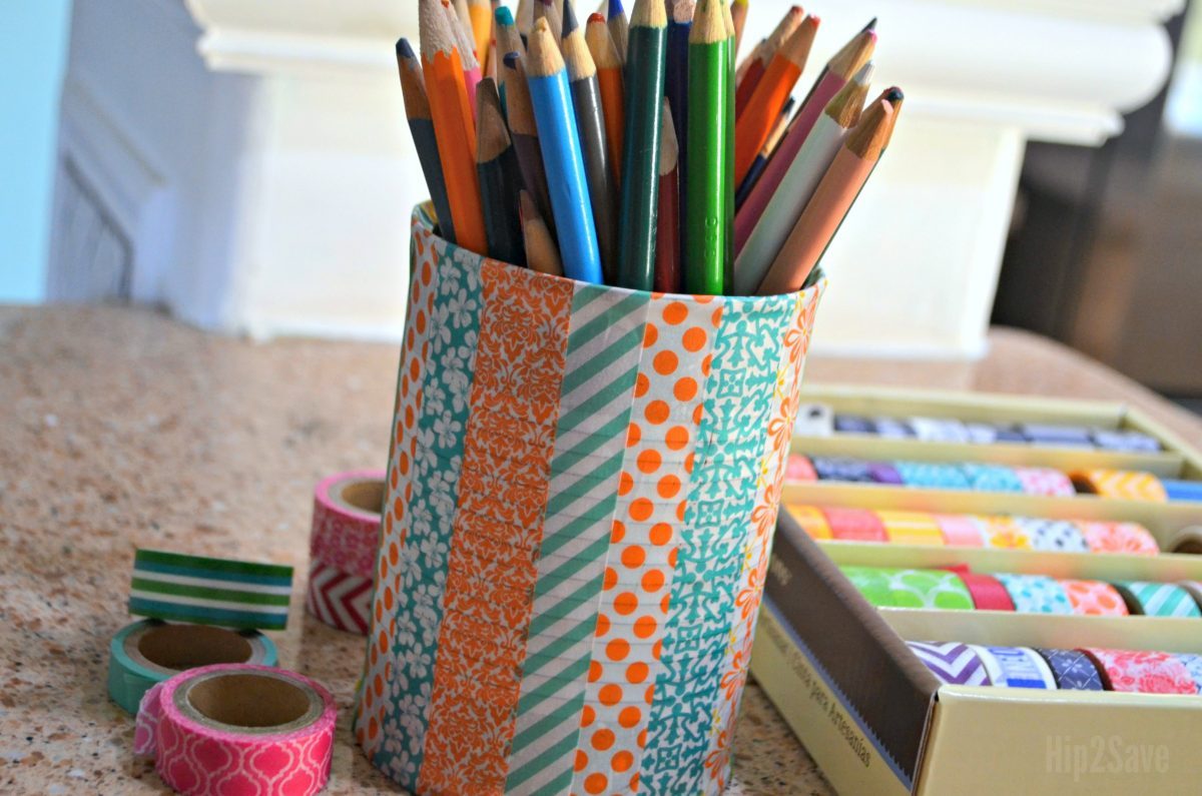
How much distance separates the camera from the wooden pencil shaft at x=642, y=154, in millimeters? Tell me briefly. 442 mm.
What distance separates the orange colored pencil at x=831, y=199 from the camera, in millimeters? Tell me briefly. Close to 448 mm.
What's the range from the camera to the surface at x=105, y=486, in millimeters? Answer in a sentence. It's 623 mm away.
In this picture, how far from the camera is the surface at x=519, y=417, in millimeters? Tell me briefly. Depth: 454 mm.
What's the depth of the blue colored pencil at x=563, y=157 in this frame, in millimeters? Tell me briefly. Around 439 mm.
